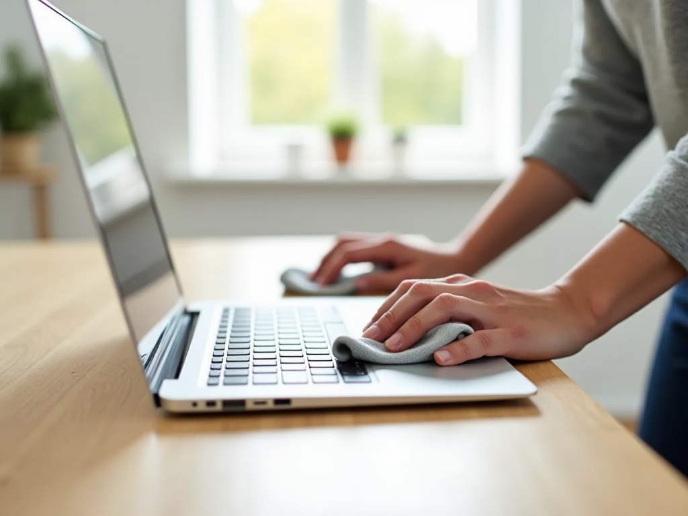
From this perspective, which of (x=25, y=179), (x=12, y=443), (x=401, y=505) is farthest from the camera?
(x=25, y=179)

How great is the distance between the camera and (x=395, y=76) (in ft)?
8.80

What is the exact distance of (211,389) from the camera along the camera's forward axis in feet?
1.69

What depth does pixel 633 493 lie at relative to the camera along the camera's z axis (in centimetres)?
39

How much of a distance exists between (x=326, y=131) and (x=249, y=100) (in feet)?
1.12

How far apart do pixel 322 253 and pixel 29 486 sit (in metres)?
0.91

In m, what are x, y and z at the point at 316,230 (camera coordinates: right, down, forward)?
(-0.09, -0.09, 2.48)

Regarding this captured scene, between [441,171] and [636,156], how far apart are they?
61 centimetres

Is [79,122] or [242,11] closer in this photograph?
[79,122]

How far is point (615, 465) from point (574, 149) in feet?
2.32

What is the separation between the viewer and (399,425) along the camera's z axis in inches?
19.1

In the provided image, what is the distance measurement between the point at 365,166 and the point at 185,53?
72 centimetres

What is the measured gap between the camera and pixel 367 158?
270 centimetres

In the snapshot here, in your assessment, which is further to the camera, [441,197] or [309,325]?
[441,197]

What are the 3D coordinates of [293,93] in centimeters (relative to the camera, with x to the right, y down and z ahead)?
(-18, -58, 269)

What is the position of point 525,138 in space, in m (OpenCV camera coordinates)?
(0.57, -0.38, 2.40)

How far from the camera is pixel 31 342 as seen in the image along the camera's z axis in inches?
28.6

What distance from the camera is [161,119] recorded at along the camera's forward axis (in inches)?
94.3

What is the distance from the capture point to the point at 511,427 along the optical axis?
0.48 m

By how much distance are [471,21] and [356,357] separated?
2294 millimetres

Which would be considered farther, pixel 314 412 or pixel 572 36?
pixel 572 36

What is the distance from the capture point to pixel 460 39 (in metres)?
2.67

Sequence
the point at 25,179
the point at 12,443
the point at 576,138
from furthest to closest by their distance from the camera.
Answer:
the point at 25,179, the point at 576,138, the point at 12,443
